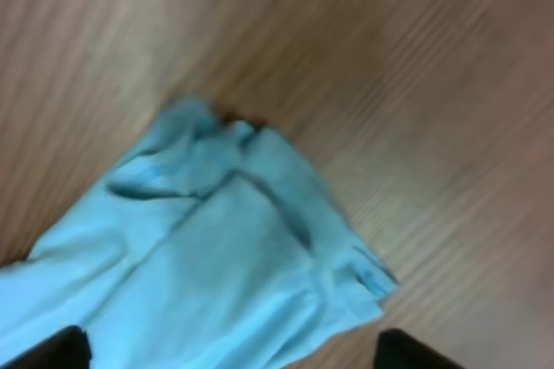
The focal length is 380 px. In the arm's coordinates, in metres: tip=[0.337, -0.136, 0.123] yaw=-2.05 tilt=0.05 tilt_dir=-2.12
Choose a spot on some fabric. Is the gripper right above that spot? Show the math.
Fabric: pixel (209, 269)
Where the gripper would land: (221, 174)
Gap right in the image ≈ -0.008 m
Gap up in the image ≈ -0.062 m
Image right, in the arm's axes = (cos(yaw), sin(yaw)) = (cos(-2.05), sin(-2.05)) = (-0.461, -0.887)
Image up, in the arm's axes = (-sin(yaw), cos(yaw)) = (0.887, -0.461)
Move = gap right × image right + gap up × image up = -0.008 × (-0.461, -0.887) + (-0.062) × (0.887, -0.461) = (-0.051, 0.036) m
Goal = tip + move = (0.337, -0.136) + (-0.051, 0.036) = (0.286, -0.100) m
Distance to move = √((-0.051)² + 0.036²) = 0.062 m
Lined up (within 0.02 m)? 0.062 ≥ 0.02, so no
